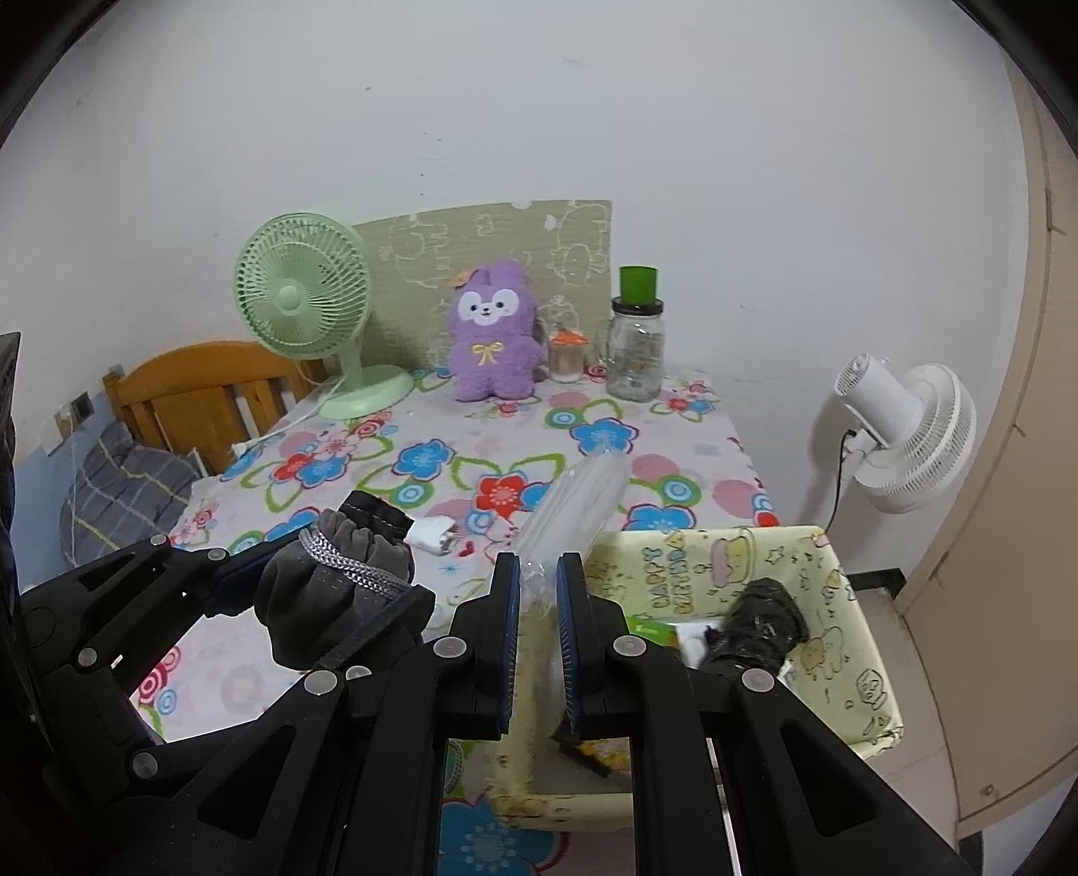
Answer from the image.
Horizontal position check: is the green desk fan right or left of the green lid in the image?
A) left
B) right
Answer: A
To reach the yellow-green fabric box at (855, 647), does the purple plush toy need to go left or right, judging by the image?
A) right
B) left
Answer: A
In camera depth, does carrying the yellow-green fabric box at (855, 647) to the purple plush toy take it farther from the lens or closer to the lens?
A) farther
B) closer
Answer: A
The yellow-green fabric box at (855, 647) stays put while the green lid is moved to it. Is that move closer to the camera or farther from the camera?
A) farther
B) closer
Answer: B
